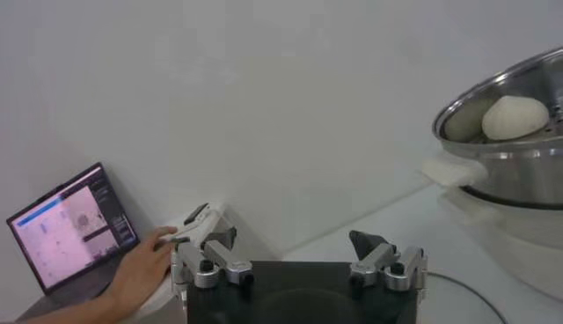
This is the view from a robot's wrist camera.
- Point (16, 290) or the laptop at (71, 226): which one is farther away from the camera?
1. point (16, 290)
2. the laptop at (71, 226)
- 1.
